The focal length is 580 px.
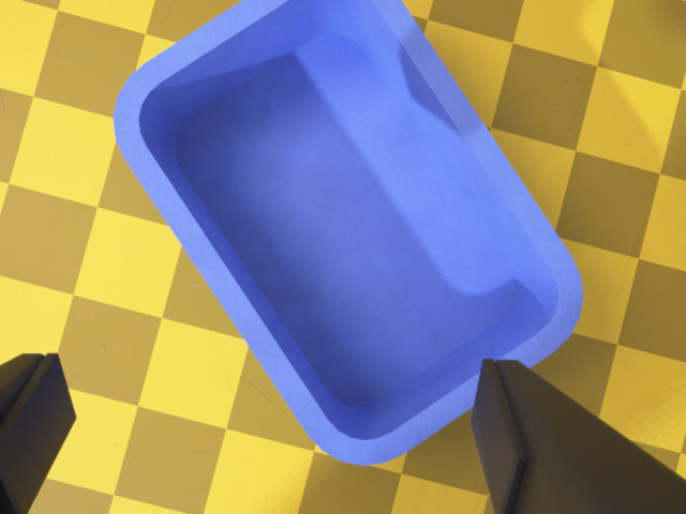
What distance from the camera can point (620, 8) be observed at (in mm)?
212

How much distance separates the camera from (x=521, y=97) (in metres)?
0.210

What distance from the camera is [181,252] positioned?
0.205 metres

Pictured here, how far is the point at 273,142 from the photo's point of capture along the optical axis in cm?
20.4

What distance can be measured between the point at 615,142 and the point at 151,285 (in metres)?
0.175

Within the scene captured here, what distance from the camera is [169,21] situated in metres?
0.207

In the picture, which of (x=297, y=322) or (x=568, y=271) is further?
(x=297, y=322)

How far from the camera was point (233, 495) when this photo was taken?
20.4 cm

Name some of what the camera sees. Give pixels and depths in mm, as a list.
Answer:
- tray (347,215): 204 mm

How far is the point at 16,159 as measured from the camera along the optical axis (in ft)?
0.670

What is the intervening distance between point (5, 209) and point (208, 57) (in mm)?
97

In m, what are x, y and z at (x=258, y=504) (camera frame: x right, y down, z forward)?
(-0.030, 0.088, 0.204)

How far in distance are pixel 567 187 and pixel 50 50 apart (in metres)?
0.192

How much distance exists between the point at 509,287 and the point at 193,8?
0.496ft

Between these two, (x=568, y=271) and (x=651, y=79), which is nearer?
(x=568, y=271)

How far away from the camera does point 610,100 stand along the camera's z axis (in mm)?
211

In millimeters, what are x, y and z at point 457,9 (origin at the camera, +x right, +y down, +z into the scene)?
(42, -90, 210)
